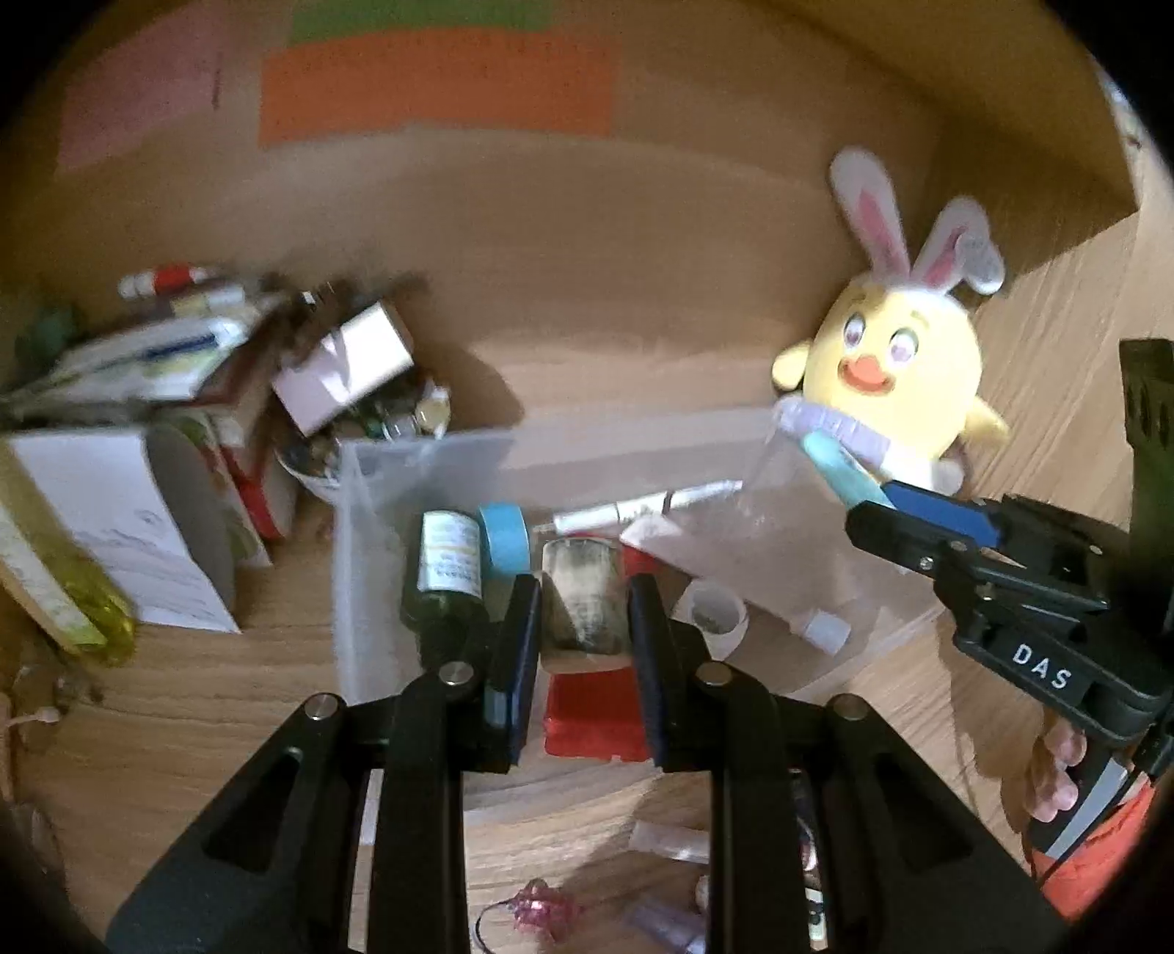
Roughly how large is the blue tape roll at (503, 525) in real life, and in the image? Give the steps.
Physical span ≈ 3.6 cm
Edge pixels: (501, 503), (509, 577)
Span in the image = √((509 − 501)² + (577 − 503)²) = 74 px
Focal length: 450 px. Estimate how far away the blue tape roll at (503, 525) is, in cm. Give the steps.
Depth = focal length × physical span ÷ span in the image = 450 × 3.6 ÷ 74 = 21.9 cm
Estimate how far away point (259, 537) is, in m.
0.203
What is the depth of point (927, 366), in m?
0.244
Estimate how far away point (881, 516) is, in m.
0.141
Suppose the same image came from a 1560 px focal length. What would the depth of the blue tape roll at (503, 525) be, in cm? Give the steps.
Depth = focal length × physical span ÷ span in the image = 1560 × 3.6 ÷ 74 = 75.9 cm
